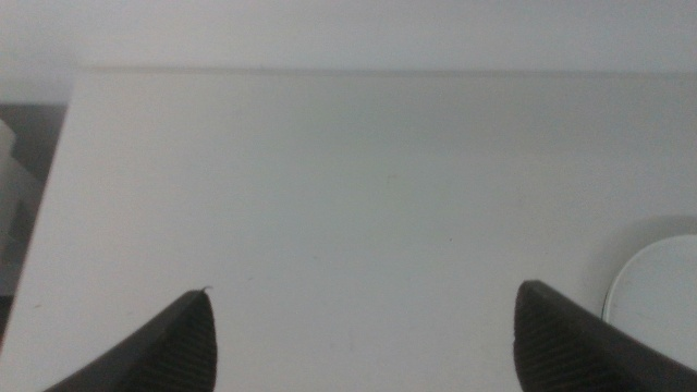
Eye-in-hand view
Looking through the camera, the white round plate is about 15 in away.
